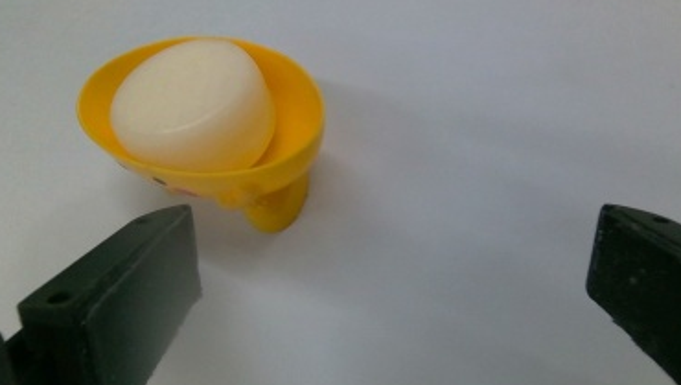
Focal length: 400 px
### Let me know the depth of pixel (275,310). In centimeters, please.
Roughly 17.3 cm.

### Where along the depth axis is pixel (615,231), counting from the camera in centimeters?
Roughly 7.9 cm.

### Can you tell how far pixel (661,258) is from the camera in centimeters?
Somewhere near 6.9 cm.

